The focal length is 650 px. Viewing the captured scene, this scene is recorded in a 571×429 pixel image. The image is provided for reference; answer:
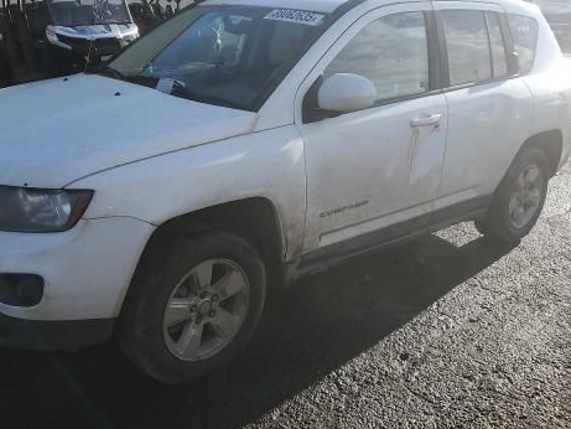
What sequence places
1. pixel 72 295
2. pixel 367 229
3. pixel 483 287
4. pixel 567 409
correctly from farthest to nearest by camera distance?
pixel 483 287 → pixel 367 229 → pixel 567 409 → pixel 72 295

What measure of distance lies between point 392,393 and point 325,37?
71.4 inches

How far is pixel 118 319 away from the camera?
280 cm

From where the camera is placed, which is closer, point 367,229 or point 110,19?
point 367,229

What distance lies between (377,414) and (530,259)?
2.43 metres

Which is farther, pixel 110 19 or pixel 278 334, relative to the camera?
pixel 110 19

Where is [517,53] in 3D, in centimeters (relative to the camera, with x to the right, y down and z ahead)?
(164, -114, 472)

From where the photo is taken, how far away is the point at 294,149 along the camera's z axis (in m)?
3.15

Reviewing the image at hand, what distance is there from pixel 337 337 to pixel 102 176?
5.53 ft

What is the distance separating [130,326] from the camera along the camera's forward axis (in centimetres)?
278

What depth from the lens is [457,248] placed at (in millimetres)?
5018

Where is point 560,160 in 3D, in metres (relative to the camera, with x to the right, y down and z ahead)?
(2.15, -0.43, 5.25)

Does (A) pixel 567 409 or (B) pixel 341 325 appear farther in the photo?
(B) pixel 341 325

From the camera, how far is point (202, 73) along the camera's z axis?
356cm

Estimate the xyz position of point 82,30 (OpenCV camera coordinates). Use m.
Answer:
(-3.48, -3.15, 10.86)

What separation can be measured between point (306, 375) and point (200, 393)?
538 mm

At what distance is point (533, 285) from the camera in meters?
4.44

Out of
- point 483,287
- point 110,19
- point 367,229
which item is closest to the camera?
point 367,229

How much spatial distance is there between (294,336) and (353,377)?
48 centimetres

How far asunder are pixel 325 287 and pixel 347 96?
1.49m

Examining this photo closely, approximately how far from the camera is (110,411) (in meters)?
2.87

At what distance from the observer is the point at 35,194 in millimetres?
2548

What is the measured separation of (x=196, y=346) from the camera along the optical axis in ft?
10.0
